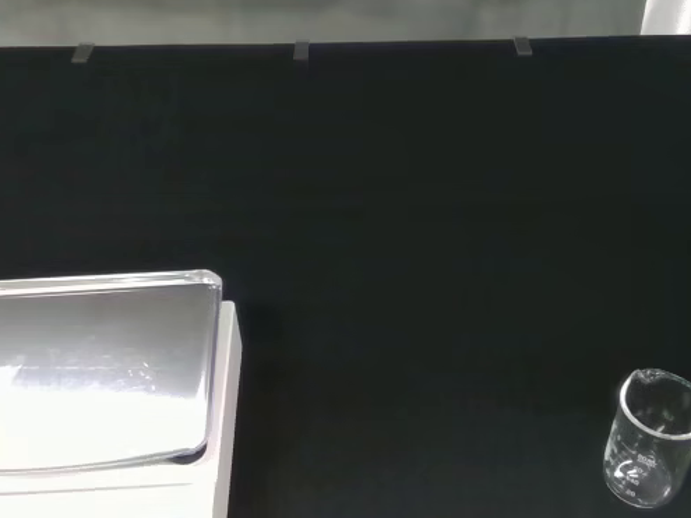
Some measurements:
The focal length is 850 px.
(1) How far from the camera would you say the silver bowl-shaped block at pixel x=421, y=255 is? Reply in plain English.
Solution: The camera can't see the silver bowl-shaped block from here.
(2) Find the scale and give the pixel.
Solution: x=76, y=416
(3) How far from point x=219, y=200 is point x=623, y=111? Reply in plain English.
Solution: The segment joining point x=623, y=111 and point x=219, y=200 has a length of 448mm.
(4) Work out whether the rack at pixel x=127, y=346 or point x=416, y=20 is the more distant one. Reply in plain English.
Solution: No rack in view, so I can't say.
